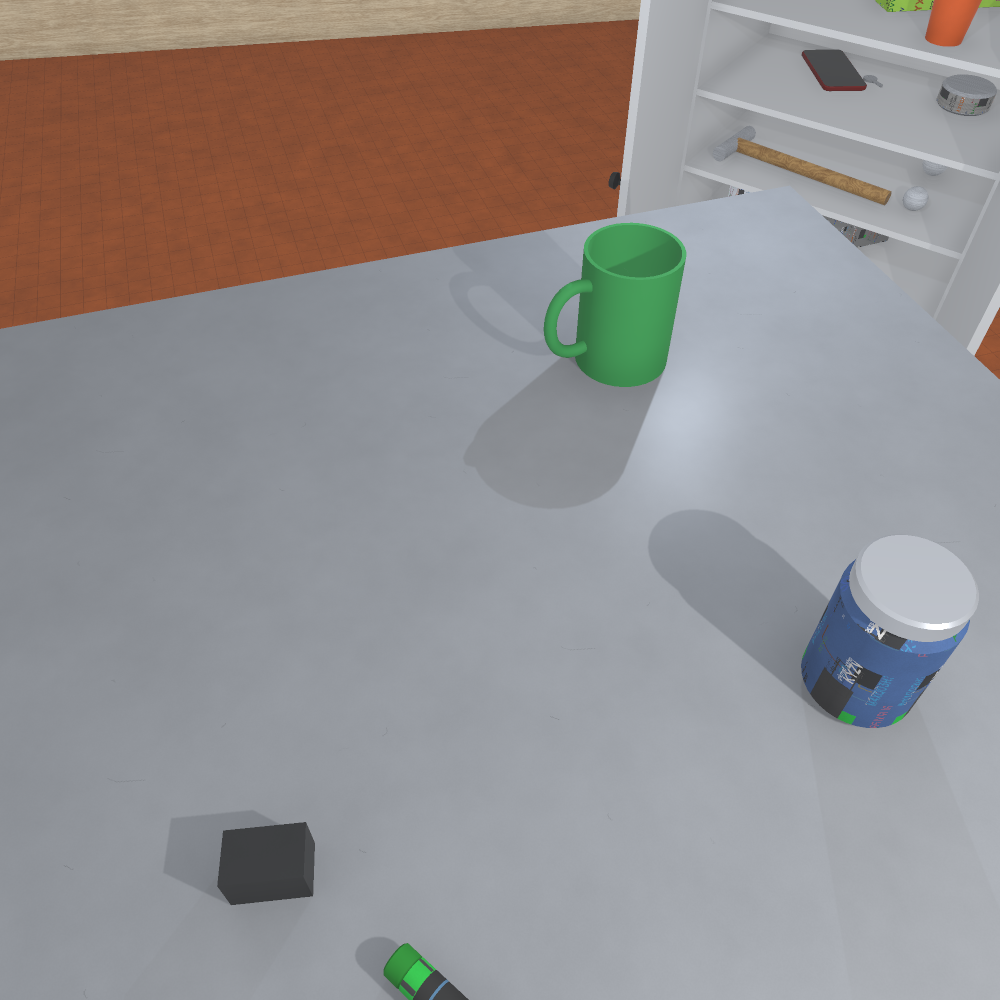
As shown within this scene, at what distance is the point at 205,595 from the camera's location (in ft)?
1.854

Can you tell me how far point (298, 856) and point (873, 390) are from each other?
548 mm

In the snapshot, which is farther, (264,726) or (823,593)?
(823,593)

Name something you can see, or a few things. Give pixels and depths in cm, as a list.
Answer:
- block (267,863): 42.5 cm

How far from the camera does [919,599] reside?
1.428 ft

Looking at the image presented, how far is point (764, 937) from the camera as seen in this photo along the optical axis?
430 millimetres

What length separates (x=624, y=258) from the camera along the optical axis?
695 millimetres

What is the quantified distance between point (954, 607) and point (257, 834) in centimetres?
36.4

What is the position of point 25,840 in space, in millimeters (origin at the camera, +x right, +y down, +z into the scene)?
(-251, 180, 461)

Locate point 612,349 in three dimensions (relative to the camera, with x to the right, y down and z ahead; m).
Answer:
(0.087, -0.117, 0.675)

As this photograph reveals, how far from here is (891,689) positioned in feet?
1.525

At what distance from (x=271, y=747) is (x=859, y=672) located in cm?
32.7

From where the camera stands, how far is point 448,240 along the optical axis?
1.957m

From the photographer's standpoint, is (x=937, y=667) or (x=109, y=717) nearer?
(x=937, y=667)

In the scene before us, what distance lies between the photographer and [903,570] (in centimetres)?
44.7

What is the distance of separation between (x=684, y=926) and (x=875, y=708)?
0.519ft

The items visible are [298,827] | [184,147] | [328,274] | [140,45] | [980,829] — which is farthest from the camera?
[140,45]

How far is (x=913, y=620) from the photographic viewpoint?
427 millimetres
